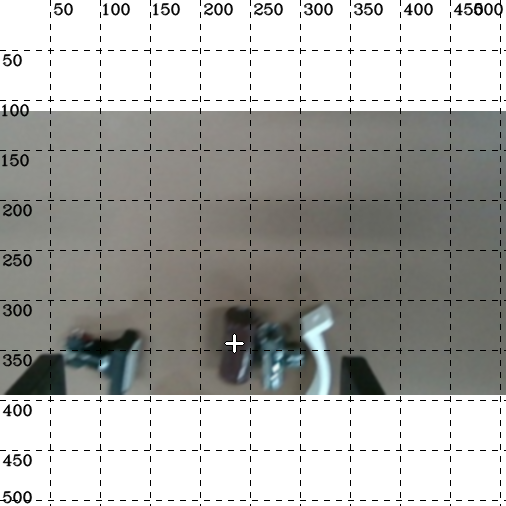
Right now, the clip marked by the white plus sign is 233 millimeters from the gripper tips.
